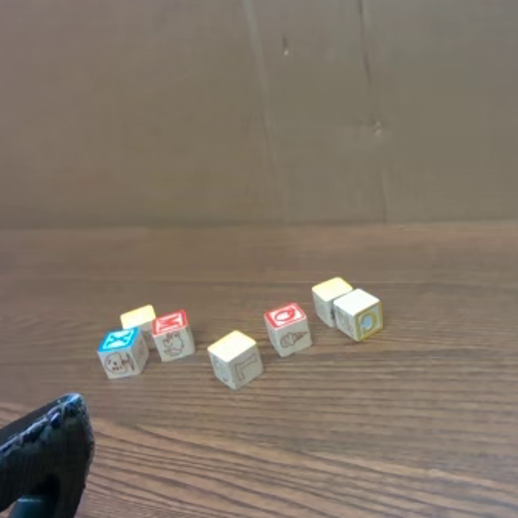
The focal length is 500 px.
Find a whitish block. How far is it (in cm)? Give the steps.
Pixel: (358, 305)
Edges: (358, 289), (358, 340)
Size in pixels = 340 - 289 = 51 px
Physical size ≈ 4.4 cm
Depth = focal length × physical size / size in pixels = 500 × 4.4 / 51 = 43.1 cm
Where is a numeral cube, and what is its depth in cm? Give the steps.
Pixel: (171, 326)
Edges: (166, 315), (178, 357)
Size in pixels = √((178 - 166)² + (357 - 315)²) = 44 px
Physical size ≈ 3.8 cm
Depth = focal length × physical size / size in pixels = 500 × 3.8 / 44 = 43.2 cm
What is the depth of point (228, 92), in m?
0.654
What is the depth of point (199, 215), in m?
0.760
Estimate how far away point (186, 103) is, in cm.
68.3
